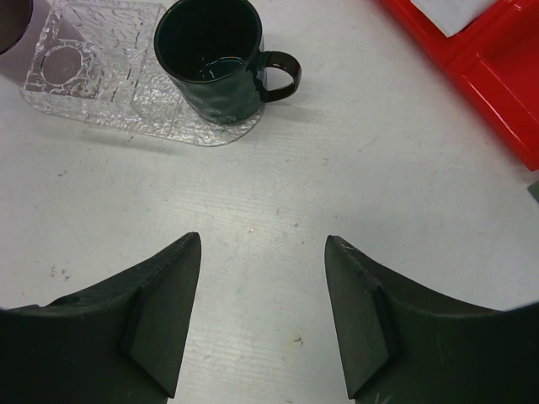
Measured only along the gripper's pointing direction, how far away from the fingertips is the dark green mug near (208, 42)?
about 24.0 cm

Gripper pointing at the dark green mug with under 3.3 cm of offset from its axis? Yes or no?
no

